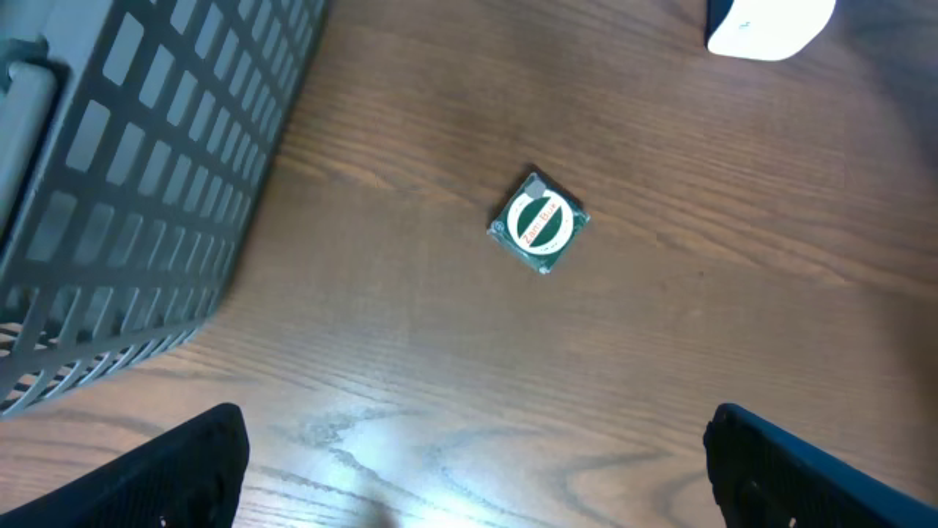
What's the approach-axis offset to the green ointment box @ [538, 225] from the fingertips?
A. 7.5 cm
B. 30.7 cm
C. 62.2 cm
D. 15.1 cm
B
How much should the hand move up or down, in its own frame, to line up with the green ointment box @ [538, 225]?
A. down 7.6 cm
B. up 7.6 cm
A
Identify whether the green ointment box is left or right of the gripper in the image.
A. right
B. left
A
